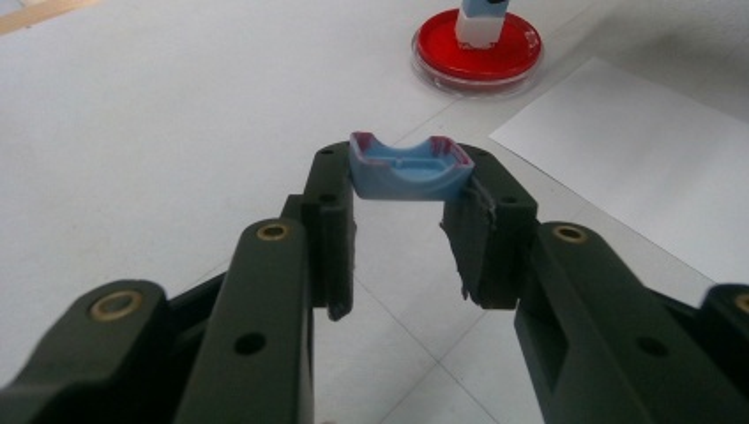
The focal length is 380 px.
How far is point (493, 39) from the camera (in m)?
0.228
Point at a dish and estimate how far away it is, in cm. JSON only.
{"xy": [477, 53], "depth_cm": 23.2}
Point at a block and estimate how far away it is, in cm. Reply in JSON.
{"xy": [481, 20], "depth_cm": 21.9}
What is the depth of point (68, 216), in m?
0.187
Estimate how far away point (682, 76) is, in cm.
23.0
